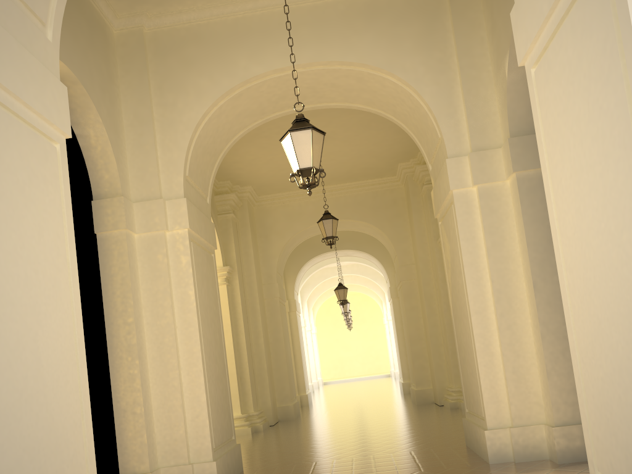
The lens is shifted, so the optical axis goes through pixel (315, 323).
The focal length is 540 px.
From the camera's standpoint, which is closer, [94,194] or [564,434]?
[564,434]

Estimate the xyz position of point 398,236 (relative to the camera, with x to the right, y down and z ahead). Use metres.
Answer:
(2.39, -2.51, 15.68)

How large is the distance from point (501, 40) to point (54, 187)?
5.48 metres

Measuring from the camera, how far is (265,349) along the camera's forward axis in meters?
15.0

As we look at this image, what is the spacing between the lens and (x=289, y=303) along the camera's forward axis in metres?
20.3

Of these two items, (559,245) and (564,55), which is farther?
(559,245)

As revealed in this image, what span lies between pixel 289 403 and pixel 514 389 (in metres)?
9.51

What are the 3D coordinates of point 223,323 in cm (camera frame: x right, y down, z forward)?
(-235, 0, 1377)

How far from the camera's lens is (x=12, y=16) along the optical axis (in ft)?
12.3

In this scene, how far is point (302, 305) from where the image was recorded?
2946 centimetres

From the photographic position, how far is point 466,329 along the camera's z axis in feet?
24.2

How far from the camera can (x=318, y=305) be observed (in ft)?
122

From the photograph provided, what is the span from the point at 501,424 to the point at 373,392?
16191 mm

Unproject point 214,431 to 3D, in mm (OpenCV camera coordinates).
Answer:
(-1392, 1488, 7413)

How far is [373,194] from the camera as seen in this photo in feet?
51.9

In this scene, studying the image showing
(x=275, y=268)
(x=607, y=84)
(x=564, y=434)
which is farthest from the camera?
(x=275, y=268)

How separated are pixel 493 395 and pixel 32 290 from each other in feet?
17.9

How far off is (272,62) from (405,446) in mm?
6150

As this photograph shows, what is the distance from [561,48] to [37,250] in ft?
12.1

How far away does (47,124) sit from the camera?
4053mm

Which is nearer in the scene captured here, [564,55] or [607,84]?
[607,84]

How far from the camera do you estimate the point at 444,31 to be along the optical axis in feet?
23.9

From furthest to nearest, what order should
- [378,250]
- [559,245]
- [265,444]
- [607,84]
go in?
[378,250] → [265,444] → [559,245] → [607,84]
